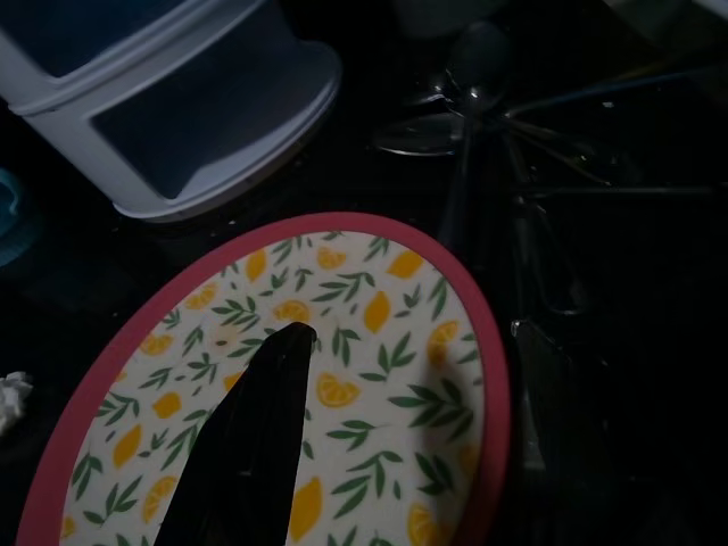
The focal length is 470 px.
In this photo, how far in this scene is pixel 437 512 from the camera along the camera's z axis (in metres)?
0.144

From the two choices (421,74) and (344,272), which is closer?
(344,272)

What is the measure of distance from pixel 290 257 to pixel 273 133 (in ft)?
0.444

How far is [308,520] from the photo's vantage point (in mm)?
159

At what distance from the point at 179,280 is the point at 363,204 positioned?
118 millimetres

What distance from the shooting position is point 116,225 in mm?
393

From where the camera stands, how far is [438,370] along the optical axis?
0.173 meters

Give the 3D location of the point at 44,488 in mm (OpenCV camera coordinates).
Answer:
(-151, 103, 214)

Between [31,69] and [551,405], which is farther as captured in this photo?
[31,69]

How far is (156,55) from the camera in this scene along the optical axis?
266 millimetres

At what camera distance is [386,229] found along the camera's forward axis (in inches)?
8.90

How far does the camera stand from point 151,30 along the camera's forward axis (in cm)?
26.3

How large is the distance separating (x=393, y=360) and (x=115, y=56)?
0.771ft

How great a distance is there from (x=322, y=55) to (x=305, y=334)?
34.7 cm

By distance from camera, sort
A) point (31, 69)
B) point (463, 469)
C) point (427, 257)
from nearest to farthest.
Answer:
point (463, 469) < point (427, 257) < point (31, 69)

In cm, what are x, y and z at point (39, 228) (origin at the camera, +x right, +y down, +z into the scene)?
(-31.3, -3.8, 43.7)

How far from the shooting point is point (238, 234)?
30.8cm

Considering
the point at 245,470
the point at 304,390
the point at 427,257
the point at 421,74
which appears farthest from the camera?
the point at 421,74

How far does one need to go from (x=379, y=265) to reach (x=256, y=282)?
0.246 feet

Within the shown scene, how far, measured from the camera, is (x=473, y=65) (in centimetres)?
26.5

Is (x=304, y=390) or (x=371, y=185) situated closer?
(x=304, y=390)

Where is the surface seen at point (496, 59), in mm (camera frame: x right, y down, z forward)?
(74, -119, 264)

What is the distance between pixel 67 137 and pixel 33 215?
0.591 feet
